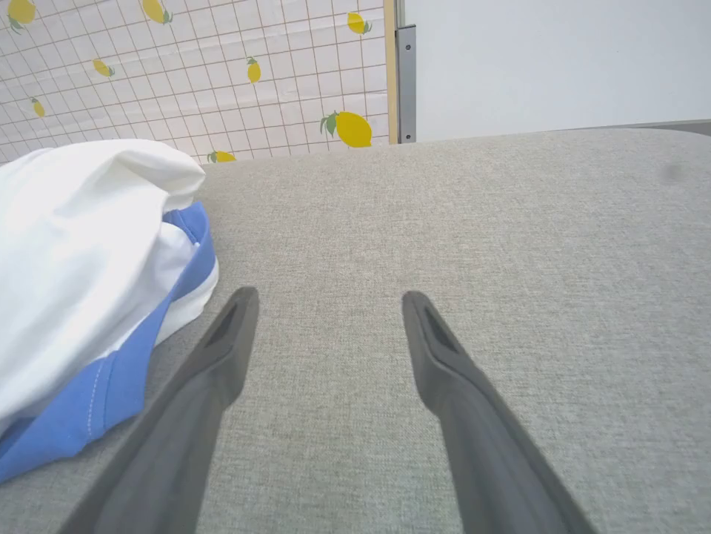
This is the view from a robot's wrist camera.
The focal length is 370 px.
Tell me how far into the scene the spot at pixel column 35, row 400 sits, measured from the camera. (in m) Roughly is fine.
Roughly 0.14 meters.
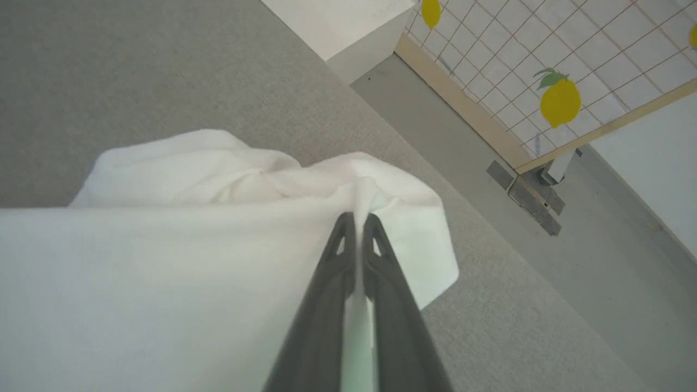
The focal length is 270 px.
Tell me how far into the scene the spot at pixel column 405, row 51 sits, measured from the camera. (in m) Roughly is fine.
Roughly 0.72 meters.
